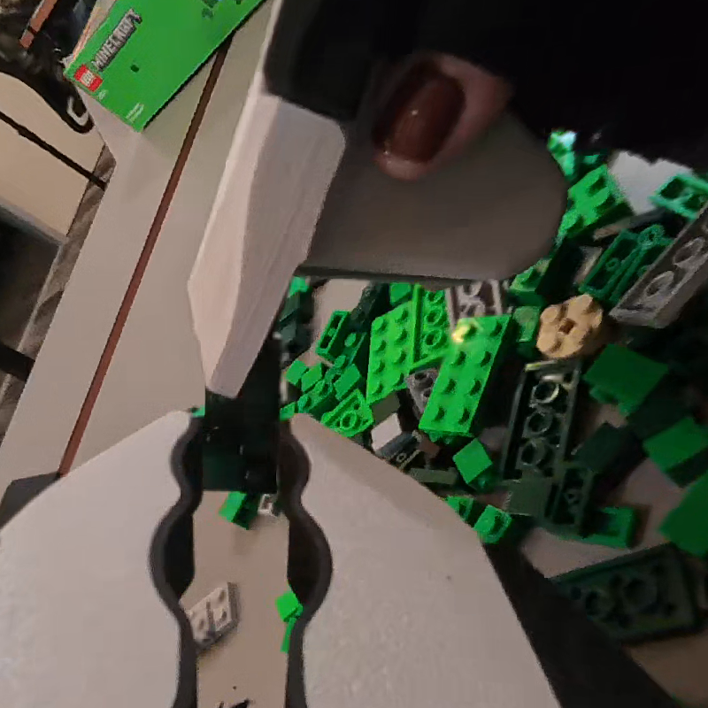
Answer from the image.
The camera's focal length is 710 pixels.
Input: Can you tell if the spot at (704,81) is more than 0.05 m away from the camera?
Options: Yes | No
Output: Yes
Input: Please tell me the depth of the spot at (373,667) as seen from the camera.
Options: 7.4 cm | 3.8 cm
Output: 7.4 cm
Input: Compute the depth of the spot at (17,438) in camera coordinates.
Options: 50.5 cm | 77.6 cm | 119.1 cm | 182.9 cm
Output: 50.5 cm
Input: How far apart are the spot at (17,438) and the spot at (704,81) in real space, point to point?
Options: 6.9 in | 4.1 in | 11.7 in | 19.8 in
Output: 19.8 in
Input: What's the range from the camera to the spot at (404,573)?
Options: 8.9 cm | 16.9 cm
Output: 8.9 cm
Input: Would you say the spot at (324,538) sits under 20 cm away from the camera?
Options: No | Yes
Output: Yes
